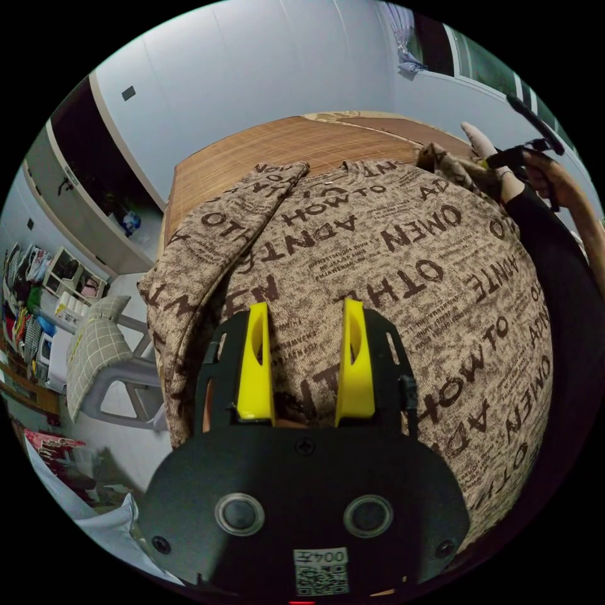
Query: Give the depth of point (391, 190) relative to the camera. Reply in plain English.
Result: It's 27.1 centimeters away.
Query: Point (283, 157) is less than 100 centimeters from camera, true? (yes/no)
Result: yes
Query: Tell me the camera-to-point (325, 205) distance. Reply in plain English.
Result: 26.8 centimeters or so.
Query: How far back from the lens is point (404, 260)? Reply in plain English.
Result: Around 20.6 centimeters.
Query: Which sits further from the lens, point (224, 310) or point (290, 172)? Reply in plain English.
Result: Point (290, 172) is the more distant one.
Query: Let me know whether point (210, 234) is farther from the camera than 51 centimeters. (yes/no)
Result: no
